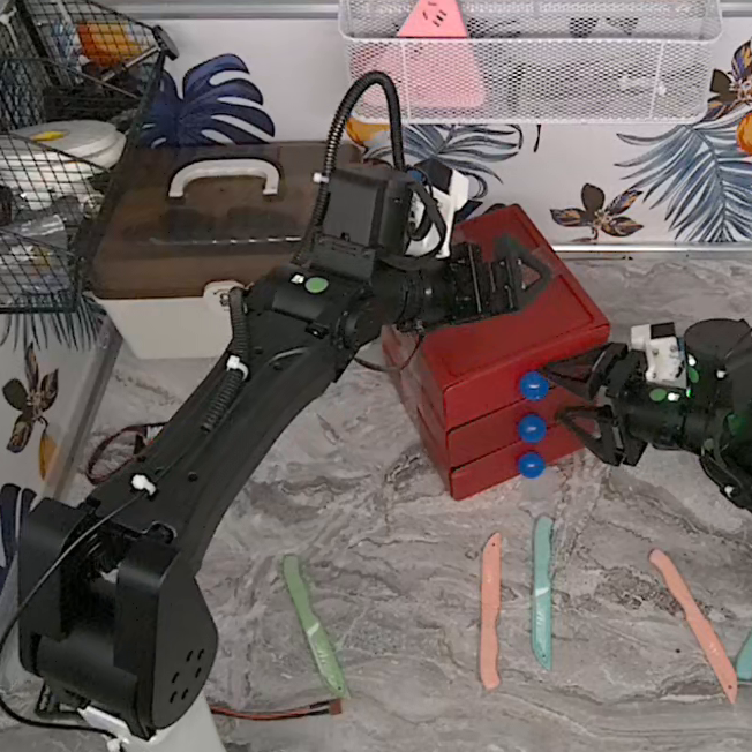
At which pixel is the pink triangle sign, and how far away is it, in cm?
(437, 19), 90.1 cm
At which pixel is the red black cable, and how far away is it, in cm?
(332, 707), 84.5 cm
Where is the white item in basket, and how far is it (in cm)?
(57, 165), 81.7 cm
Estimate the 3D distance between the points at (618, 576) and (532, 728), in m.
0.18
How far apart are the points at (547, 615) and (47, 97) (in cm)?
78.5
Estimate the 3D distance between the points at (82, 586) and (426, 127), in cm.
76.3
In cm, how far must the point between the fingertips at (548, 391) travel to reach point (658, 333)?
12.8
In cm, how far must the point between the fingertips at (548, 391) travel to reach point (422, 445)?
22.1
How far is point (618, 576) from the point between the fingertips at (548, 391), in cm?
22.6
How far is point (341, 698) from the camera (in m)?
0.85
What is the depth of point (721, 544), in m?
0.96
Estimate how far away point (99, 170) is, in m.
0.82
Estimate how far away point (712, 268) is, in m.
1.23
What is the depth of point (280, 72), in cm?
104.9
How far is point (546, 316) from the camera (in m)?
0.88
